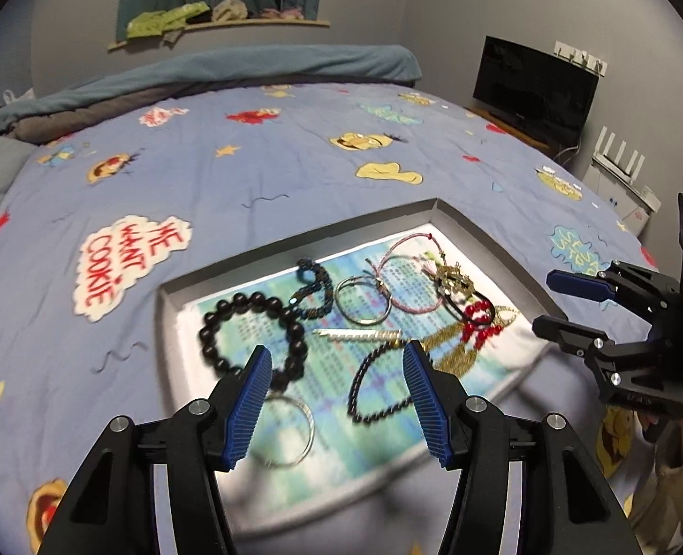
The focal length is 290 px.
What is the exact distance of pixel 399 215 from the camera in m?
0.29

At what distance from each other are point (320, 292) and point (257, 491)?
0.537 ft

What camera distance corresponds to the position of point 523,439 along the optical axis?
62mm

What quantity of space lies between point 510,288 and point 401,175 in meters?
0.24

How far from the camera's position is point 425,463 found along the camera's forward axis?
0.15 meters

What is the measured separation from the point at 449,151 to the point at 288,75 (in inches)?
27.86

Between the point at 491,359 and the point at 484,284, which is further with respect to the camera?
the point at 484,284

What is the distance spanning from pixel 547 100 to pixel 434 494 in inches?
64.70

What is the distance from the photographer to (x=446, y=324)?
229 millimetres

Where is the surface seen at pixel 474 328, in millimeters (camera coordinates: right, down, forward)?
(113, 43, 224)

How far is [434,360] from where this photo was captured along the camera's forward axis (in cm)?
20.5

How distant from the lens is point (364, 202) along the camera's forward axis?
1.115 feet

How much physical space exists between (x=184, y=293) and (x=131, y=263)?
9.5cm

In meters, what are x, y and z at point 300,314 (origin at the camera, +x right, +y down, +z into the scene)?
(-0.032, 0.029, 0.224)

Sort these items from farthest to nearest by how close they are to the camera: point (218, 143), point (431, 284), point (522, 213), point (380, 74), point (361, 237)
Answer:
1. point (380, 74)
2. point (218, 143)
3. point (522, 213)
4. point (361, 237)
5. point (431, 284)

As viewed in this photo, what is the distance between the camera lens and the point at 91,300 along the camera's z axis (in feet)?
0.67

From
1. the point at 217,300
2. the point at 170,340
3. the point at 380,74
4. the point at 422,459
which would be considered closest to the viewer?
the point at 422,459

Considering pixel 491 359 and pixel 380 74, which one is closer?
pixel 491 359

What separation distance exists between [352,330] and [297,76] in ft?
3.31

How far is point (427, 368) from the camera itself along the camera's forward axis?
97 mm

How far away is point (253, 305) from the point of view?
0.22 m

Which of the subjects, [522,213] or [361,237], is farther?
[522,213]

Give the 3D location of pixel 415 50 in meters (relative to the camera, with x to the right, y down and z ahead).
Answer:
(0.592, -1.801, 1.725)
